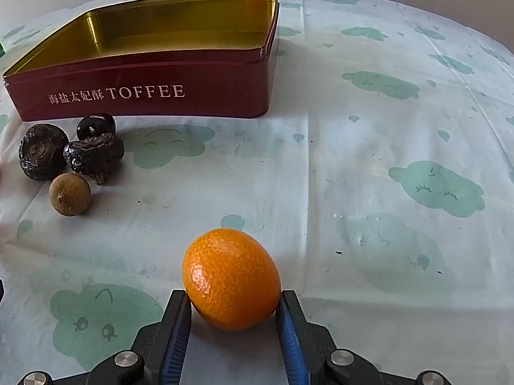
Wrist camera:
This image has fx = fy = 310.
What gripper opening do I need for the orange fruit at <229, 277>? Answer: About 3.3 cm
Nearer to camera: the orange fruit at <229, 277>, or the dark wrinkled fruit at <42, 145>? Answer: The orange fruit
